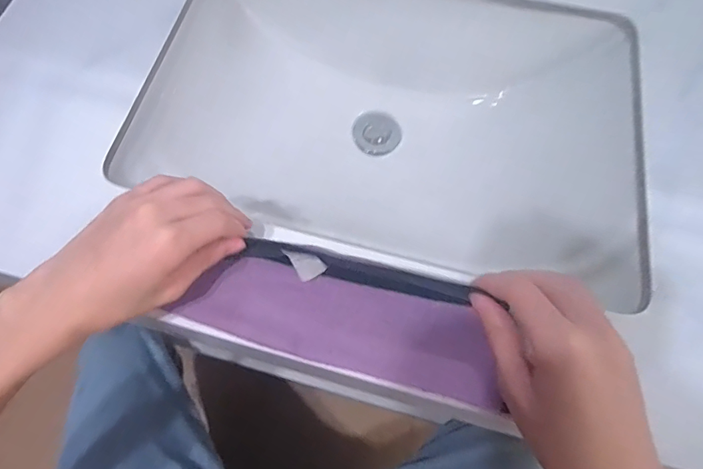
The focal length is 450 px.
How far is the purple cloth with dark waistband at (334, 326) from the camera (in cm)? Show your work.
Edges: (165, 309), (498, 392)
Real size ≈ 24.7 cm
Size in the image = √((498 - 165)² + (392 - 309)²) = 343 px
Depth = focal length · real size / size in the image = 450 · 24.7 / 343 = 32.4 cm
